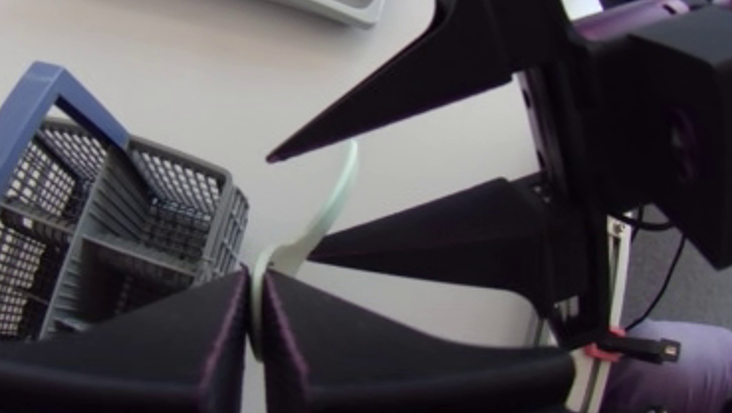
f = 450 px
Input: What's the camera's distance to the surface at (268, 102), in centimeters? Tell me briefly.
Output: Depth: 37.6 centimeters.
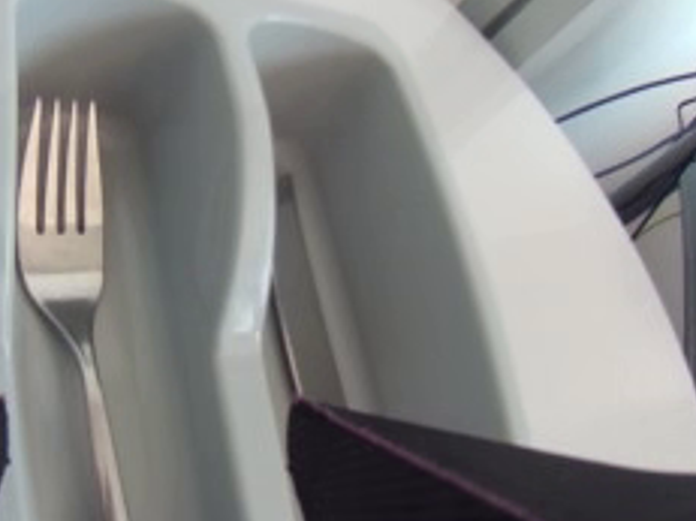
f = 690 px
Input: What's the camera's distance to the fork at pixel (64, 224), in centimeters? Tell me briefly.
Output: Depth: 17.2 centimeters.
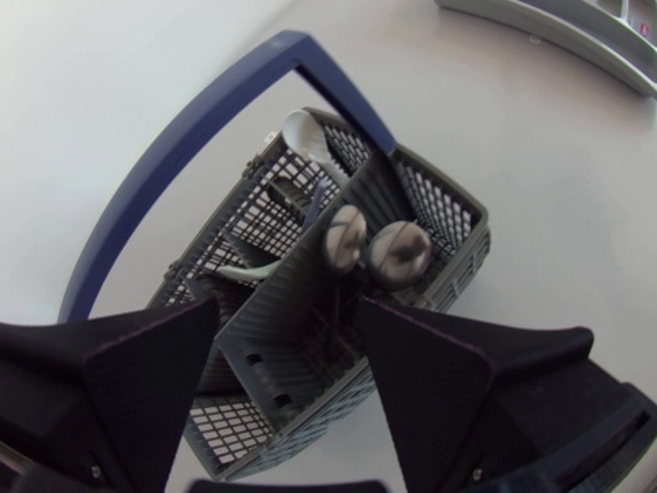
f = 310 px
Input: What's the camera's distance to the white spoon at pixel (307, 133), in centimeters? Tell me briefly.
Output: Depth: 20.1 centimeters.
